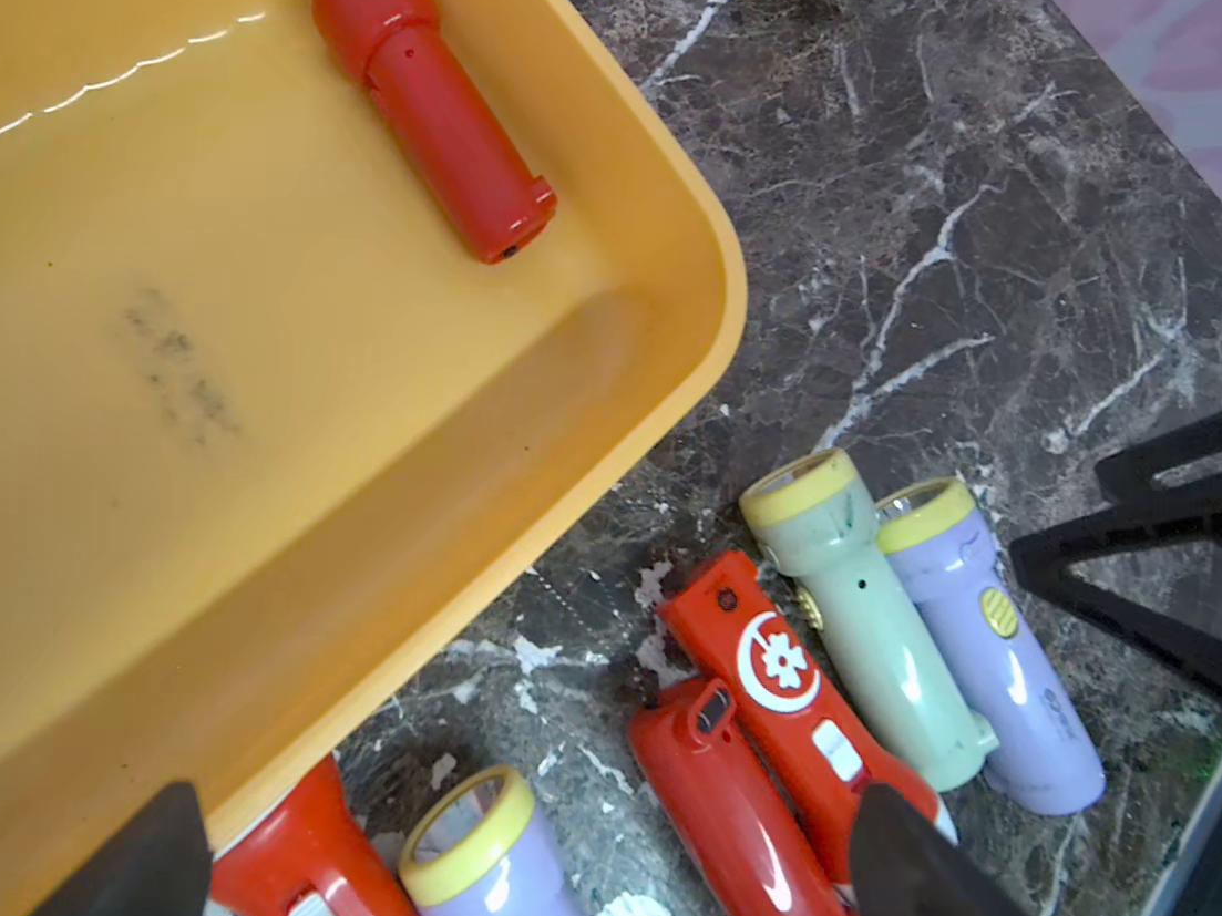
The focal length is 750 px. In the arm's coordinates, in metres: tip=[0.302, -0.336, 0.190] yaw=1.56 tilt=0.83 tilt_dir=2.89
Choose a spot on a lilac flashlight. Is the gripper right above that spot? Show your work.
Lilac flashlight: at (937, 542)
Going straight down, the gripper lands at: (403, 722)
Offset right in the picture ≈ 0.193 m
Offset up in the picture ≈ 0.057 m
Picture right, in the arm's axes = (cos(yaw), sin(yaw)) = (cos(1.56), sin(1.56)) = (0.011, 1.000)
Picture up, in the arm's axes = (-sin(yaw), cos(yaw)) = (-1.000, 0.011)
Move = offset right · picture right + offset up · picture up = 0.193 · (0.011, 1.000) + 0.057 · (-1.000, 0.011) = (-0.055, 0.194) m
New position = tip + move = (0.302, -0.336) + (-0.055, 0.194) = (0.247, -0.142) m
Length of the move = √((-0.055)² + 0.194²) = 0.202 m
Lined up (within 0.02 m)? 0.202 ≥ 0.02, so no
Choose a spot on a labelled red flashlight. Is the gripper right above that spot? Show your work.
Labelled red flashlight: at (376, 10)
Going straight down, the gripper lands at: (403, 722)
Offset right in the picture ≈ -0.026 m
Offset up in the picture ≈ 0.243 m
Picture right, in the arm's axes = (cos(yaw), sin(yaw)) = (cos(1.56), sin(1.56)) = (0.011, 1.000)
Picture up, in the arm's axes = (-sin(yaw), cos(yaw)) = (-1.000, 0.011)
Move = offset right · picture right + offset up · picture up = -0.026 · (0.011, 1.000) + 0.243 · (-1.000, 0.011) = (-0.243, -0.023) m
New position = tip + move = (0.302, -0.336) + (-0.243, -0.023) = (0.059, -0.359) m
Length of the move = √((-0.243)² + (-0.023)²) = 0.244 m
Lined up (within 0.02 m)? 0.244 ≥ 0.02, so no
